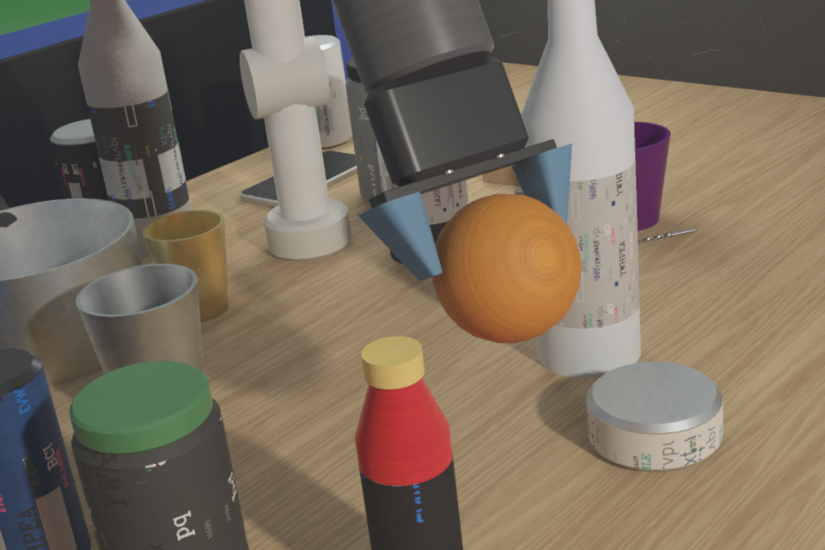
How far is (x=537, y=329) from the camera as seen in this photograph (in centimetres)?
59.3

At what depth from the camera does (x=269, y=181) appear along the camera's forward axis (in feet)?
4.171

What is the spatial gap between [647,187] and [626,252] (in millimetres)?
252

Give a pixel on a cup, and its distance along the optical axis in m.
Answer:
(194, 253), 0.955 m

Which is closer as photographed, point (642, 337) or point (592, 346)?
point (592, 346)

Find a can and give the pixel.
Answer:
(655,416)

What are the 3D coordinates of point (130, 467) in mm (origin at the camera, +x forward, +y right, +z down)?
(572, -138, 94)

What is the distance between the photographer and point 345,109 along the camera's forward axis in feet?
4.511

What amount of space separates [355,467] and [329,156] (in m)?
0.622

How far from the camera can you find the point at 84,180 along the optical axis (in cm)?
115.2

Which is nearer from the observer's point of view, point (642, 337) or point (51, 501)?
point (51, 501)

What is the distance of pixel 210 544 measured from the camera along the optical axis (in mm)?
606

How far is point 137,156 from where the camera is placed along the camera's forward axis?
1.093 metres

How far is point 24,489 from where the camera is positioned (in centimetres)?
65.7

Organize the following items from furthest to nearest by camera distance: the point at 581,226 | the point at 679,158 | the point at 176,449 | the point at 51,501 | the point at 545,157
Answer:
the point at 679,158 > the point at 581,226 > the point at 51,501 > the point at 545,157 > the point at 176,449

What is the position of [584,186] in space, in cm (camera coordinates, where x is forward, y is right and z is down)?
(77.5, 11.4, -5.9)

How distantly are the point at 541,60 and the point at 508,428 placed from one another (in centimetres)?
24.6

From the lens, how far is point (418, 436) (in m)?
0.573

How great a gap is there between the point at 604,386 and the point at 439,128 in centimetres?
24.3
